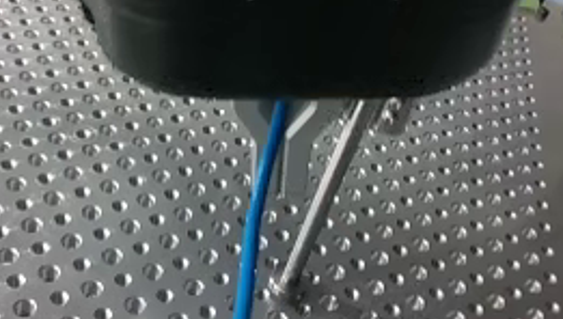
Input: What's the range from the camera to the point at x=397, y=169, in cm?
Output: Approximately 40.1 cm
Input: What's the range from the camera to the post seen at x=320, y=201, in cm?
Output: Approximately 26.9 cm
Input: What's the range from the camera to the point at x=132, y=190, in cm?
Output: Approximately 32.8 cm
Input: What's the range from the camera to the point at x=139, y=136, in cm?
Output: Approximately 36.0 cm
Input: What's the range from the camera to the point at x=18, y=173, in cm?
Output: Approximately 31.7 cm
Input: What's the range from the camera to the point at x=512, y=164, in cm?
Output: Approximately 43.0 cm
